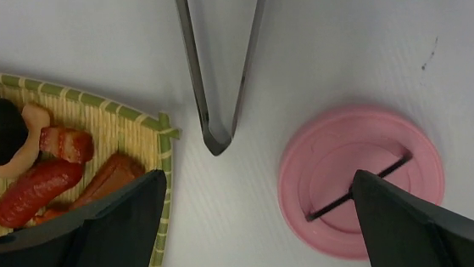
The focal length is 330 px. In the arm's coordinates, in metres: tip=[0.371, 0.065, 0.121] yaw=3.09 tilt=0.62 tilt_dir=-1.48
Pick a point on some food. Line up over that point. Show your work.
Food: pixel (69, 144)
Where the gripper would land: (274, 124)
Error right in the picture ≈ -0.152 m
Error up in the picture ≈ -0.011 m
Picture right, in the arm's axes = (cos(yaw), sin(yaw)) = (cos(3.09), sin(3.09)) = (-0.999, 0.052)
Picture up, in the arm's axes = (-sin(yaw), cos(yaw)) = (-0.052, -0.999)
Move = error right · picture right + error up · picture up = -0.152 · (-0.999, 0.052) + (-0.011) · (-0.052, -0.999) = (0.152, 0.003) m
New position = tip + move = (0.371, 0.065) + (0.152, 0.003) = (0.523, 0.068) m
Distance to move = √(0.152² + 0.003²) = 0.152 m
Already lined up (within 0.02 m)? 0.152 ≥ 0.02, so no
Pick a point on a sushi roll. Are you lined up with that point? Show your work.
Sushi roll: pixel (7, 127)
Where the gripper would land: (274, 124)
Error right in the picture ≈ -0.188 m
Error up in the picture ≈ 0.004 m
Picture right, in the arm's axes = (cos(yaw), sin(yaw)) = (cos(3.09), sin(3.09)) = (-0.999, 0.052)
Picture up, in the arm's axes = (-sin(yaw), cos(yaw)) = (-0.052, -0.999)
Move = error right · picture right + error up · picture up = -0.188 · (-0.999, 0.052) + 0.004 · (-0.052, -0.999) = (0.188, -0.014) m
New position = tip + move = (0.371, 0.065) + (0.188, -0.014) = (0.559, 0.051) m
Distance to move = √(0.188² + (-0.014)²) = 0.189 m
Lined up (within 0.02 m)? 0.189 ≥ 0.02, so no
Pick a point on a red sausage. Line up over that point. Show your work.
Red sausage: pixel (53, 177)
Where the gripper would land: (274, 124)
Error right in the picture ≈ -0.168 m
Error up in the picture ≈ -0.038 m
Picture right, in the arm's axes = (cos(yaw), sin(yaw)) = (cos(3.09), sin(3.09)) = (-0.999, 0.052)
Picture up, in the arm's axes = (-sin(yaw), cos(yaw)) = (-0.052, -0.999)
Move = error right · picture right + error up · picture up = -0.168 · (-0.999, 0.052) + (-0.038) · (-0.052, -0.999) = (0.170, 0.029) m
New position = tip + move = (0.371, 0.065) + (0.170, 0.029) = (0.541, 0.094) m
Distance to move = √(0.170² + 0.029²) = 0.172 m
Already lined up (within 0.02 m)? 0.172 ≥ 0.02, so no
